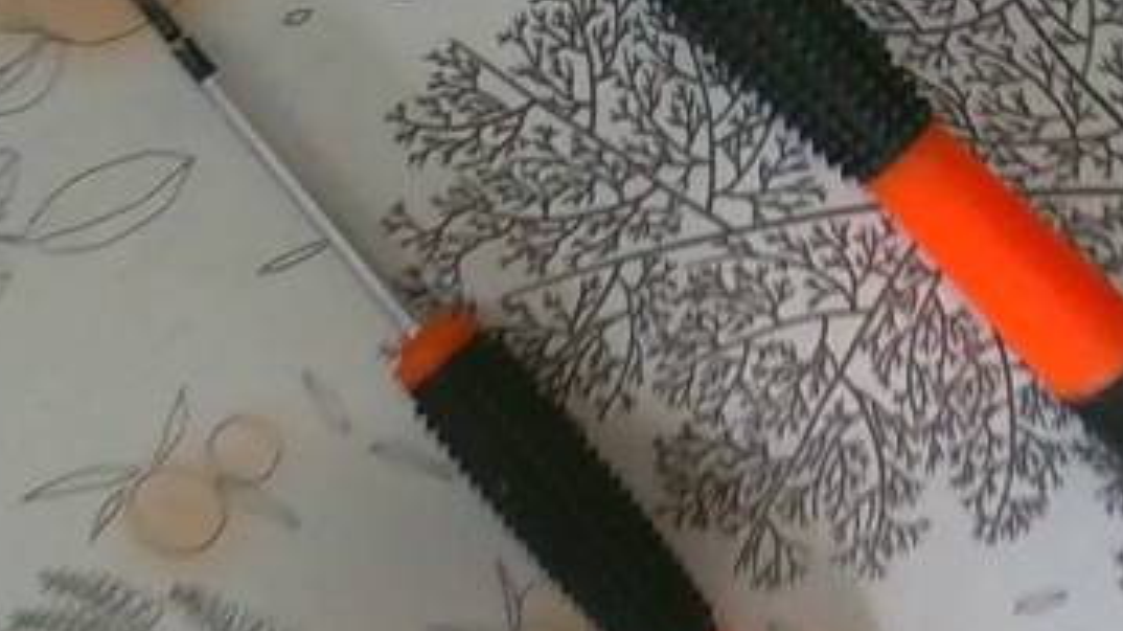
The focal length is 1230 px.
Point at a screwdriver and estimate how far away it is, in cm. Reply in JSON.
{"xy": [519, 447], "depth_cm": 13.2}
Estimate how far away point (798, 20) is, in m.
0.121
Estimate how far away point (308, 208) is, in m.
0.137
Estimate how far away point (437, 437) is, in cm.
14.1
